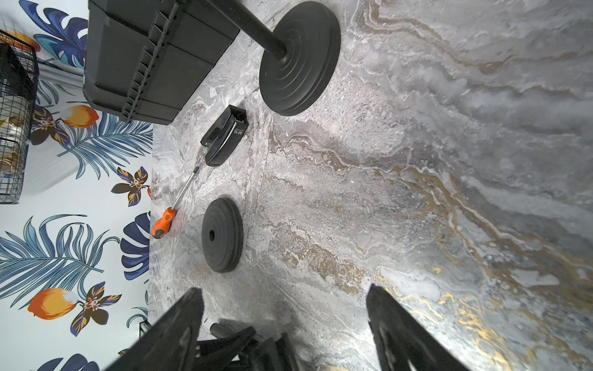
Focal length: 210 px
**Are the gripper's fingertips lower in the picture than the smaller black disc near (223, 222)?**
Yes.

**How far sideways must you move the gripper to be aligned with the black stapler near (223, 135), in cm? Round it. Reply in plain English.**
The lateral shift required before the jaws line up with the black stapler near (223, 135) is 10 centimetres to the left.

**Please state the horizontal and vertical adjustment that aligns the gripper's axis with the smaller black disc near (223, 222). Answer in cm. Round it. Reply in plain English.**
The alignment correction needed for the smaller black disc near (223, 222) in the tool frame is 10 centimetres to the left and 10 centimetres down.

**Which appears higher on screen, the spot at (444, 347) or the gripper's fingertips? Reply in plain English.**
The gripper's fingertips are higher in the photo.

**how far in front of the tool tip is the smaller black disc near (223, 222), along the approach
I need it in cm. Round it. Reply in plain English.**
The approach depth from the fingertips to the smaller black disc near (223, 222) is about 19 centimetres.

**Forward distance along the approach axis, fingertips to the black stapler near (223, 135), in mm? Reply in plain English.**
To be level with the black stapler near (223, 135), the gripper must still advance 249 millimetres.

